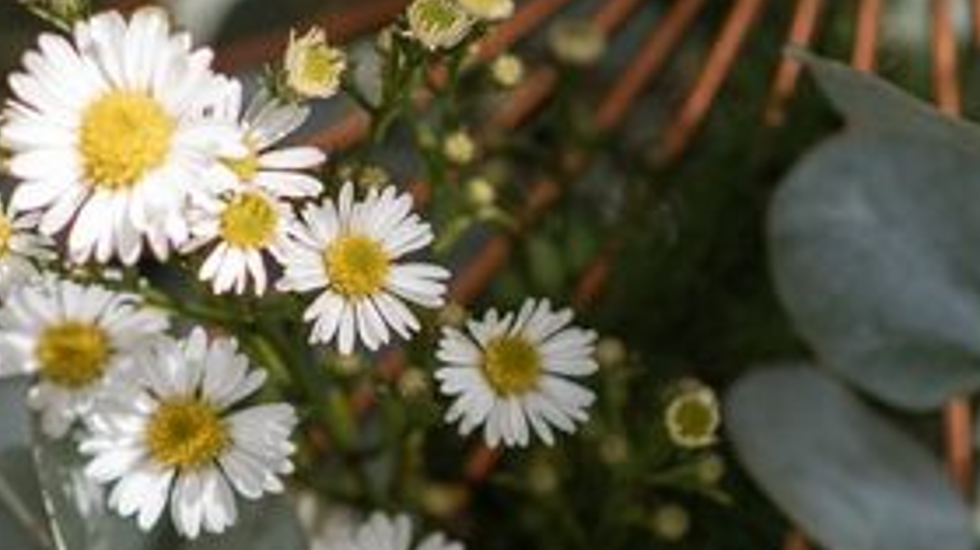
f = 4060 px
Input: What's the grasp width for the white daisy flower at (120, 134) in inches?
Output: 0.9 inches.
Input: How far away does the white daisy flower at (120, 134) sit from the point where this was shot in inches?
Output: 15.0 inches.
